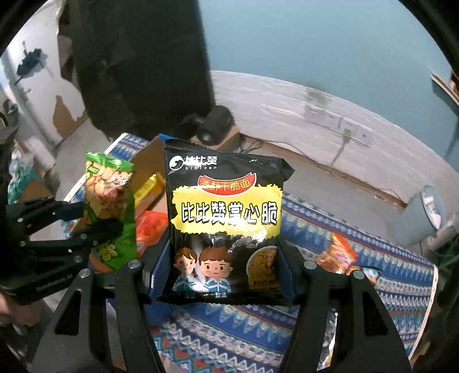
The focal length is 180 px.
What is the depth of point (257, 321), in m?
0.235
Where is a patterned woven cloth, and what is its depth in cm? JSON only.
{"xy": [204, 326], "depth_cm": 22.6}
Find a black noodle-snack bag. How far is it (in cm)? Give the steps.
Location: (225, 198)
Opposite edges: (169, 220), (280, 220)
Size in the image = 280 - 169 = 111 px
Actual size ~ 6.3 cm
Depth = focal length * actual size / size in the image = 180 * 6.3 / 111 = 10.2 cm
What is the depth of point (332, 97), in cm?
56.5
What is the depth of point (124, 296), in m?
0.051
